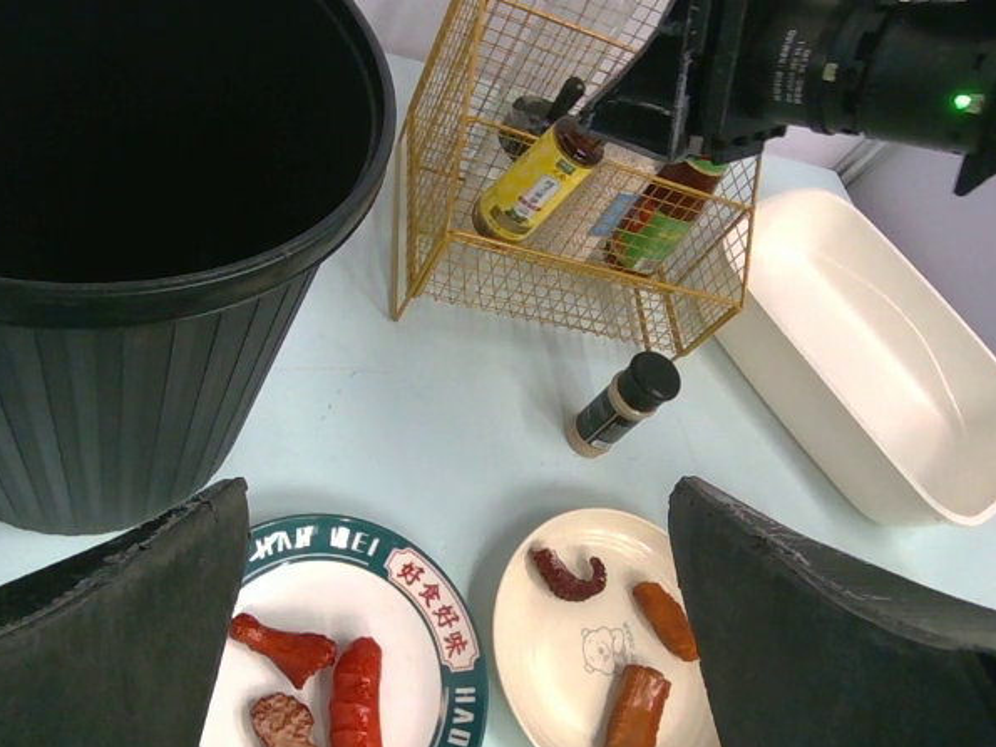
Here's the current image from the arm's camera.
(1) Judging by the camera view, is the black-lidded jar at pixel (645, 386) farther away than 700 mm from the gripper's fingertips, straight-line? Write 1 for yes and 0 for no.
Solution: 0
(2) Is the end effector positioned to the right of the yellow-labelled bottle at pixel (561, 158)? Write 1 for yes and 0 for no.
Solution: 0
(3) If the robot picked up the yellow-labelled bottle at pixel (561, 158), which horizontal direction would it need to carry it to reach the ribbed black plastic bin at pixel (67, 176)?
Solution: Left.
